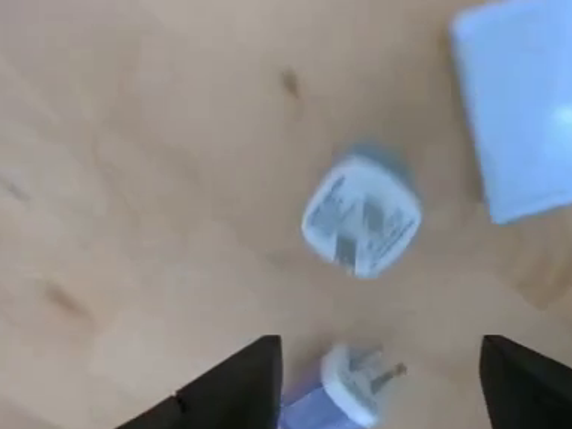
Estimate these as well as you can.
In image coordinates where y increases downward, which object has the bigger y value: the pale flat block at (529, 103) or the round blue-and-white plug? the round blue-and-white plug
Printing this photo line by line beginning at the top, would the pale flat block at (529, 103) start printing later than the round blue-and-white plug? no
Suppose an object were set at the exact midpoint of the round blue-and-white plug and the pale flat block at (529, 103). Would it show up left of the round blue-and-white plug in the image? no
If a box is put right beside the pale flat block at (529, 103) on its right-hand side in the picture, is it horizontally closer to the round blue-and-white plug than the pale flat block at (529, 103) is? no
